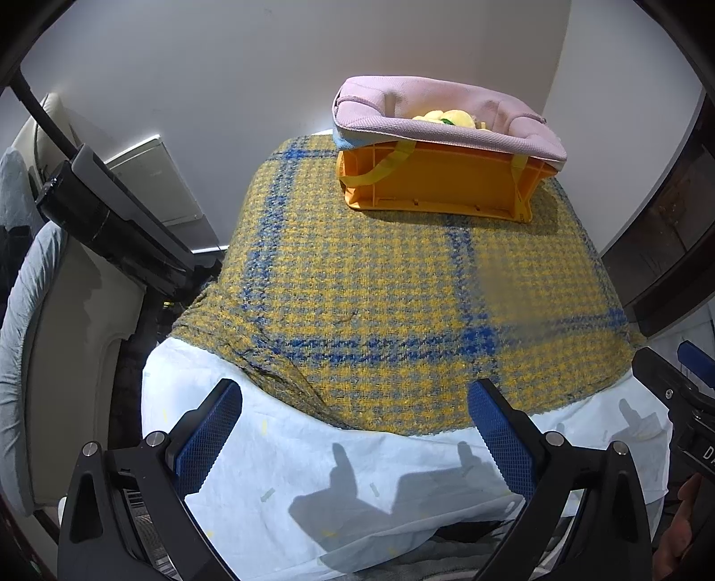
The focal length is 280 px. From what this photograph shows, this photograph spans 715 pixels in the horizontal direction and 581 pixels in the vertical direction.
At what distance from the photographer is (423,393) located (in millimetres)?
258

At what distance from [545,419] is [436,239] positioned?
0.850 ft

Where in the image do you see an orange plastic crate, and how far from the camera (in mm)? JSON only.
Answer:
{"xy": [443, 186], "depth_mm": 314}

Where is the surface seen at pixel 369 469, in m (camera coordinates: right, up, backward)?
(0.013, -0.156, -0.221)

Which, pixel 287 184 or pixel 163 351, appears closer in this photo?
pixel 163 351

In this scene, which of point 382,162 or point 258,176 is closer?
point 382,162

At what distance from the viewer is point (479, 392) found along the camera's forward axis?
0.10m

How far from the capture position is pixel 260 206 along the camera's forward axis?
377mm

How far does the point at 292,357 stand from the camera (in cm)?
27.7

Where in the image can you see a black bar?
(112, 224)

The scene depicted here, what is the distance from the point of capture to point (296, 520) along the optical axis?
0.637 feet

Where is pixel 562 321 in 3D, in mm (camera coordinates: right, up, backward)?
(260, -26, -276)

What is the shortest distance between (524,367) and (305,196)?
0.37 metres

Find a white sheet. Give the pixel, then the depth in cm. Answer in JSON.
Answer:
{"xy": [313, 469], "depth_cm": 21.9}

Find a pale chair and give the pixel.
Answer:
(58, 340)

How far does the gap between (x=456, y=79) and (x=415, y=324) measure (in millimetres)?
461

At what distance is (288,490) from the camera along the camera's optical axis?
20.8 centimetres

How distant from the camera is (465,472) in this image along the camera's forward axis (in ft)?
0.71

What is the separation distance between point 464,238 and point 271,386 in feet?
0.95

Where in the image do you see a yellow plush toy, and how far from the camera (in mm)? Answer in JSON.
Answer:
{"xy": [447, 117], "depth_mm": 312}

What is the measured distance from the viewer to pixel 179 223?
0.93 m

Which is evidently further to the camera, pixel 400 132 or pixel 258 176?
pixel 258 176
